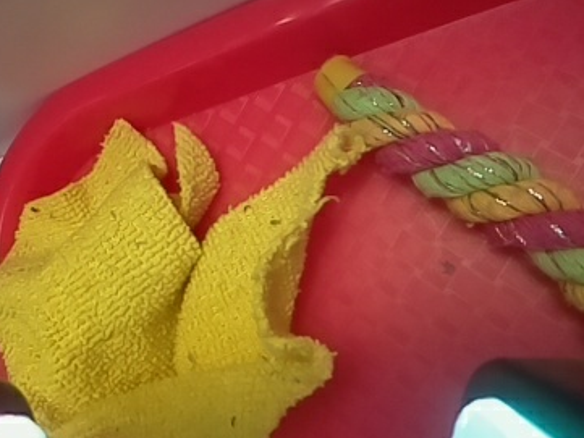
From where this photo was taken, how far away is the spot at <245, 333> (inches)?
~4.5 in
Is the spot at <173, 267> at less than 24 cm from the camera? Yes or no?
yes
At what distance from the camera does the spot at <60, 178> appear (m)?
~0.170 m
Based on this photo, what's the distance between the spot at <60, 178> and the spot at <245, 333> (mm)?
~94 mm
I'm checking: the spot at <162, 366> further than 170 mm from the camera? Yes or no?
no
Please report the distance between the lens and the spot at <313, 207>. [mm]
~125 mm
